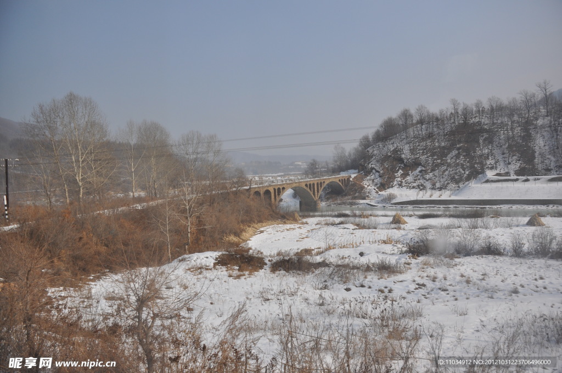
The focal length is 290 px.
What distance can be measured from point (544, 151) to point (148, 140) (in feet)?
281

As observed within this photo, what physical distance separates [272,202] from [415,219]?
71.0 feet

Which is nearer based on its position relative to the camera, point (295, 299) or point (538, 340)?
point (538, 340)

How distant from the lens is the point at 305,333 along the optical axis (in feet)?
24.7

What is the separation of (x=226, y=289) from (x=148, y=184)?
30.7 meters

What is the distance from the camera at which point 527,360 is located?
223 inches

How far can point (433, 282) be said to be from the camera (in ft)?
42.5

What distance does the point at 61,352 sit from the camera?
490 cm

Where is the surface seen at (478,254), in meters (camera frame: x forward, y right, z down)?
(18.66, 12.55, 4.31)

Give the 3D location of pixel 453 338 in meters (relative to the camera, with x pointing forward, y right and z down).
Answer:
(7.03, 4.13, 3.65)

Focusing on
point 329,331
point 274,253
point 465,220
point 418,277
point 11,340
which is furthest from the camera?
point 465,220

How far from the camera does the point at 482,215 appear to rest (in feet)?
128

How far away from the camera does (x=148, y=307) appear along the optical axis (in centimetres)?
520

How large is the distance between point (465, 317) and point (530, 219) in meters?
28.6

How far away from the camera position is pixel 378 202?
2589 inches

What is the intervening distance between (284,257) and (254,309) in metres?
8.62

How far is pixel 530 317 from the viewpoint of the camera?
8.25 meters

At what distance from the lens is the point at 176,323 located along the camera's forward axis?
7660 mm

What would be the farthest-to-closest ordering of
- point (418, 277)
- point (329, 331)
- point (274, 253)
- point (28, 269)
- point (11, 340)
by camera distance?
point (274, 253) > point (418, 277) > point (329, 331) > point (28, 269) > point (11, 340)

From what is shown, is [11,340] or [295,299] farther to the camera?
[295,299]

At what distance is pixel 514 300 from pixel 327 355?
824 cm

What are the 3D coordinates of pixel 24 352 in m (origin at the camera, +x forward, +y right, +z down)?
(4.64, -4.06, 2.64)

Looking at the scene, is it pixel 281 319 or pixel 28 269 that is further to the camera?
pixel 281 319
